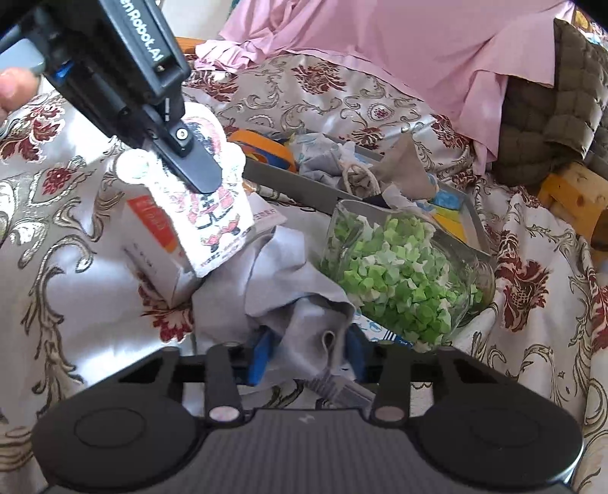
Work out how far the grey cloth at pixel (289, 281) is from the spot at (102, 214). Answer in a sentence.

A string stretched from the grey cloth at pixel (289, 281) to the spot at (102, 214) would measure 19.9 cm.

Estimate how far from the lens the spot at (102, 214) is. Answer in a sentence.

From the lens, the spot at (102, 214) is about 20.6 cm away.

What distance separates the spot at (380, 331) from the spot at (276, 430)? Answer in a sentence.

The direct distance between the spot at (380, 331) and the spot at (276, 430) works out to 13.6 cm.

